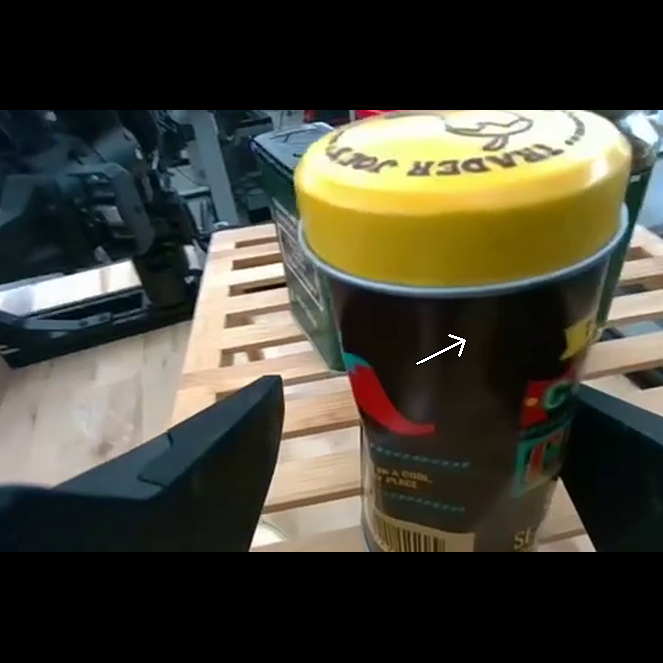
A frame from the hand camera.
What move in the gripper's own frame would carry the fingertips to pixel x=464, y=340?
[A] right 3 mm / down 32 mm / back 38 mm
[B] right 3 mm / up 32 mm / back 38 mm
[B]

